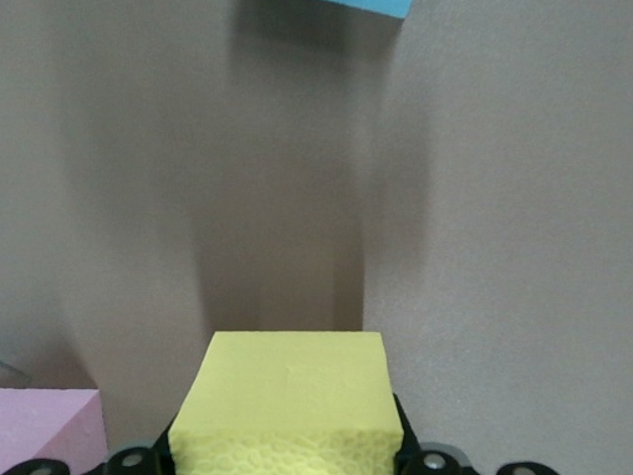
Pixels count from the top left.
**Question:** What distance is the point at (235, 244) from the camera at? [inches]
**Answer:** ~7.9in.

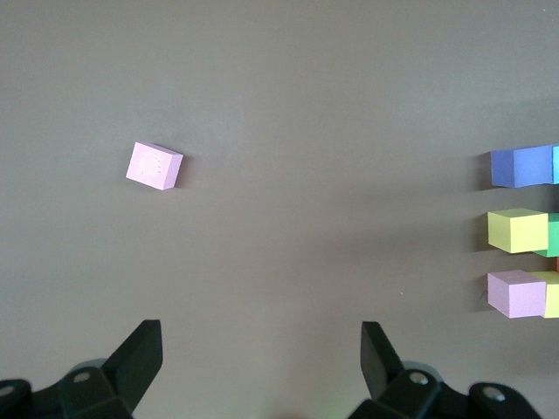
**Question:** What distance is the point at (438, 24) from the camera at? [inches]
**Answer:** ~21.8in.

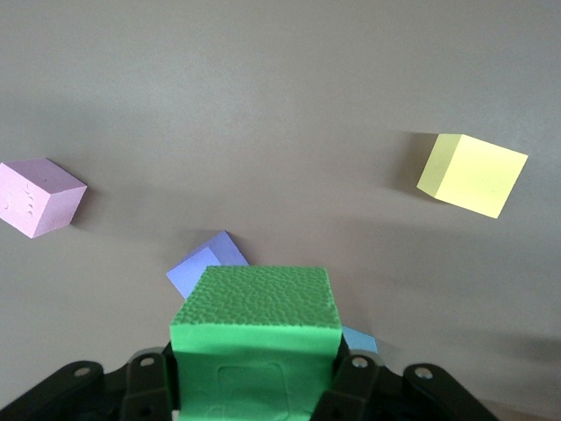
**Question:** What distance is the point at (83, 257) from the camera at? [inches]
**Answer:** ~17.3in.

